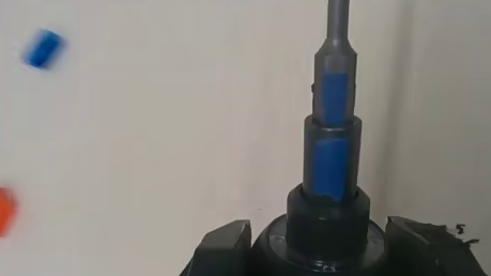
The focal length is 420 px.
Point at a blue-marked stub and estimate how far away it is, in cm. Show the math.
Position in the image: (331, 168)
Endpoints: (329, 195), (333, 139)
Apparent size = sqrt((333 - 329)**2 + (195 - 139)**2) = 56 px
Real size ~ 1.0 cm
Depth = focal length * real size / apparent size = 420 * 1.0 / 56 = 7.5 cm
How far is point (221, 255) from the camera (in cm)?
7.6
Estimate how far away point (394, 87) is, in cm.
17.8
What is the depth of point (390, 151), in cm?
17.6
